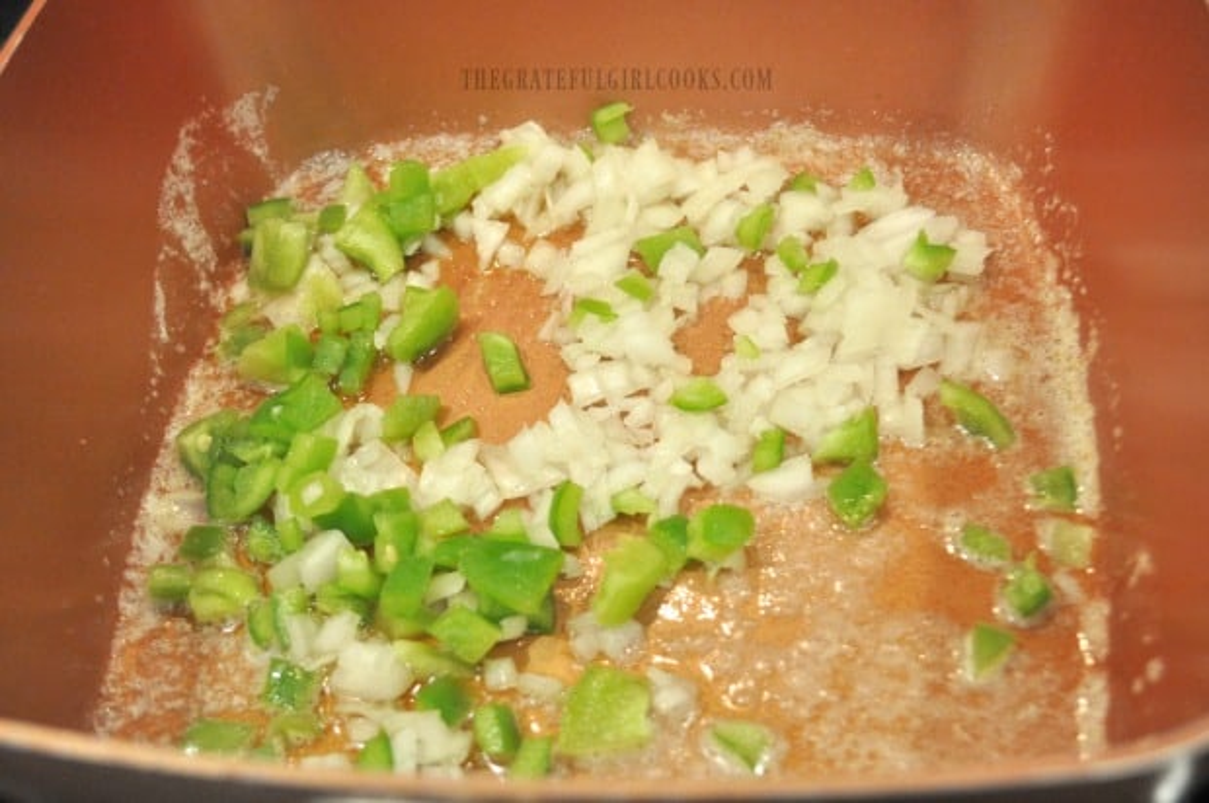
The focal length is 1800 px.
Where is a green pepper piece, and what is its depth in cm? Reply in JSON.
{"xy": [511, 573], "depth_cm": 36.3}
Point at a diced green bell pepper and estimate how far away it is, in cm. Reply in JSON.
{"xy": [605, 714], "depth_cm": 35.5}
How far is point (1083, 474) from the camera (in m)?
0.39
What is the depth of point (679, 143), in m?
0.46
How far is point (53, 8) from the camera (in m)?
0.39
